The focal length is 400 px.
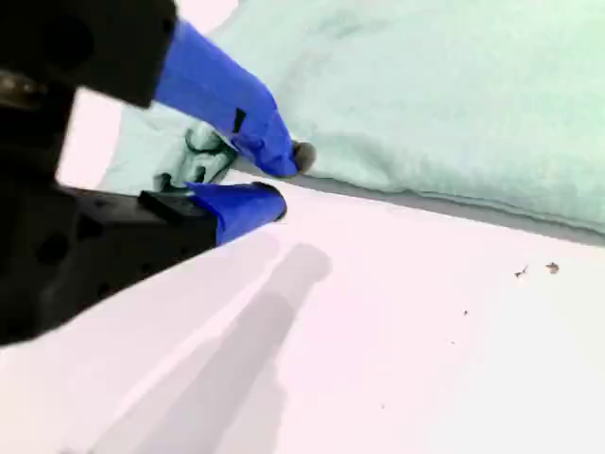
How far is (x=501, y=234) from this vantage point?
0.12 m

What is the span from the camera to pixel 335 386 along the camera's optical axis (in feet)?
0.35

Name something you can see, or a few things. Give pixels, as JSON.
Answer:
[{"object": "t-shirt", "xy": [454, 95]}]

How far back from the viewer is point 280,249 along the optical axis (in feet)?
0.49

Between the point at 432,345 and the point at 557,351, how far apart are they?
0.090ft

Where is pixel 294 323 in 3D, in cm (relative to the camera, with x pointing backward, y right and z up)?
(-12.5, -0.9, -3.6)

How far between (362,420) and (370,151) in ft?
0.33

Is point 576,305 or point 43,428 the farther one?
point 43,428

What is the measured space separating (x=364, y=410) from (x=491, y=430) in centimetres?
2.8

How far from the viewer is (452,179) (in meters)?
0.13

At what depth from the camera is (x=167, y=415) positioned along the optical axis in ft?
0.40

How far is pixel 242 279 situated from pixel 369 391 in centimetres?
6.4

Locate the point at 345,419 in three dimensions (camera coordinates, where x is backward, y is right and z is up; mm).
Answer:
(-101, 5, -54)

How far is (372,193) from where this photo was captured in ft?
0.50

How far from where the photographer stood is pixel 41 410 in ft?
0.47

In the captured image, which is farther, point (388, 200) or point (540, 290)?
point (388, 200)

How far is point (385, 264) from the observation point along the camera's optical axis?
0.13 metres

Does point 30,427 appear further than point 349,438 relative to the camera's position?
Yes
